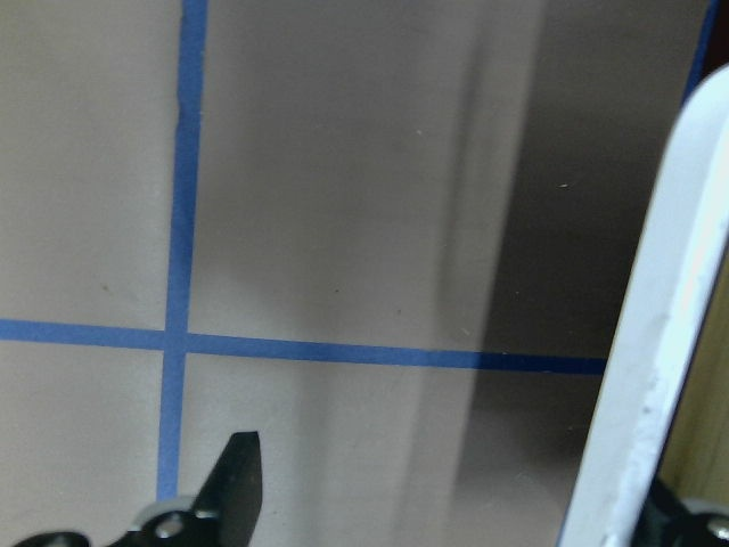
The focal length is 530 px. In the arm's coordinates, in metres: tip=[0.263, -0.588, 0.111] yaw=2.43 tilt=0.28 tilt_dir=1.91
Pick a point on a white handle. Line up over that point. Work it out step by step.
White handle: pixel (649, 343)
Spot straight below the gripper: (346, 276)
Gap right in the picture ≈ 0.040 m
Gap up in the picture ≈ 0.035 m (measured in the arm's xy plane; from this camera angle, the point appears below the landing spot)
Picture right, in the arm's axes = (cos(yaw), sin(yaw)) = (cos(2.43), sin(2.43)) = (-0.757, 0.653)
Picture up, in the arm's axes = (-sin(yaw), cos(yaw)) = (-0.653, -0.757)
Move = gap right × picture right + gap up × picture up = 0.040 × (-0.757, 0.653) + 0.035 × (-0.653, -0.757) = (-0.053, 0.000) m
New position = tip + move = (0.263, -0.588) + (-0.053, 0.000) = (0.210, -0.588) m
Length of the move = √((-0.053)² + 0.000²) = 0.053 m
Lined up already (within 0.02 m)? 0.053 ≥ 0.02, so no
